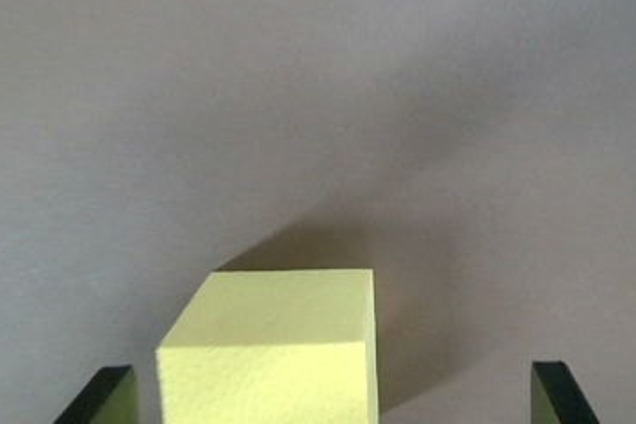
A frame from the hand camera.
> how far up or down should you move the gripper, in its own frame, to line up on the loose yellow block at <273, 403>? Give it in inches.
Down 0.9 inches.
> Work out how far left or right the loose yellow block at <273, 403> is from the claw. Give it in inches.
Left 0.8 inches.
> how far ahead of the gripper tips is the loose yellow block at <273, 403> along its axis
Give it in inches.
1.2 inches.
